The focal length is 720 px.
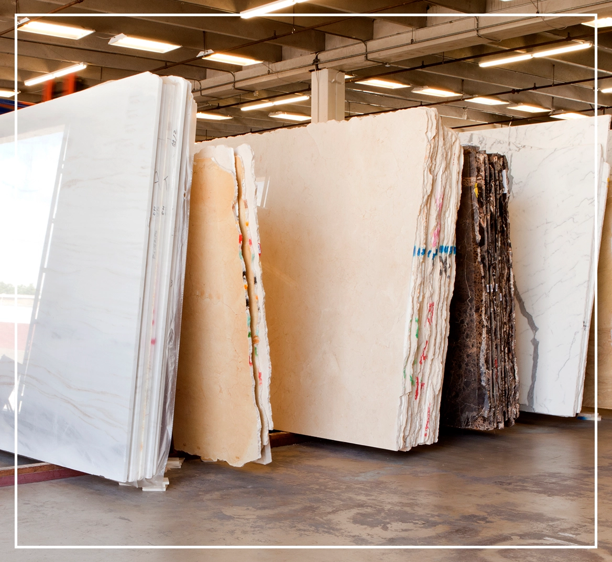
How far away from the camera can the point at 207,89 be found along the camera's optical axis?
12.6m

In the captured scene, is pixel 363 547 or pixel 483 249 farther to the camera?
pixel 483 249

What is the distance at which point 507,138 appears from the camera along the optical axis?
18.7ft

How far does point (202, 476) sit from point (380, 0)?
7247 millimetres

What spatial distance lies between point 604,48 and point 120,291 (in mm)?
9911

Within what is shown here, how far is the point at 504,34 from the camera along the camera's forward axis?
8719 mm

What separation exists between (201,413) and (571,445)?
7.91ft

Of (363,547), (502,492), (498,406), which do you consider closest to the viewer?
(363,547)

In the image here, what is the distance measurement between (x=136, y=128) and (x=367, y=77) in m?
9.22

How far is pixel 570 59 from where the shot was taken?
37.8 feet

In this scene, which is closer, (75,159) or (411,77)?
(75,159)

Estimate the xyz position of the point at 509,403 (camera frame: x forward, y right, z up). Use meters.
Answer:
(4.77, 1.35, -0.82)

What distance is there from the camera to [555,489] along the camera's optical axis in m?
3.58

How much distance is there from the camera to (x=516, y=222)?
543 cm

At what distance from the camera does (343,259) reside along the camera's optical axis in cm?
442

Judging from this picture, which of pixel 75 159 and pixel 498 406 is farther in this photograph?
pixel 498 406

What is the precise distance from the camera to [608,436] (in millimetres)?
4895

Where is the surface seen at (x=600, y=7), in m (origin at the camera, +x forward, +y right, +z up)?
(7.73, 3.17, 2.96)

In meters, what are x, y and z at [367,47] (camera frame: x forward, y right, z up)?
(9.98, 0.85, 3.25)

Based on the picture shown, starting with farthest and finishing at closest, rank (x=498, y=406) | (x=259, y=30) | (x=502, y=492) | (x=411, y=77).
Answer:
1. (x=411, y=77)
2. (x=259, y=30)
3. (x=498, y=406)
4. (x=502, y=492)

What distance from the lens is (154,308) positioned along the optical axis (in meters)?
3.34

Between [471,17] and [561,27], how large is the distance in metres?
1.09

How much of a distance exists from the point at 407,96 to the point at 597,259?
9999 millimetres
